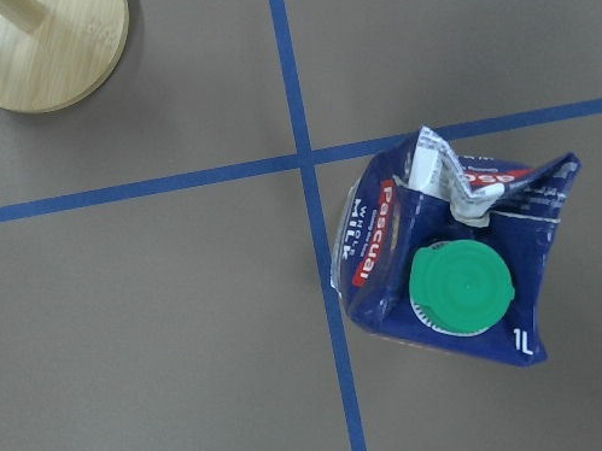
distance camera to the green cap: 7.3 in
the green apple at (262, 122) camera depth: Not in the image
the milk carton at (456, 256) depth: 7.4 in
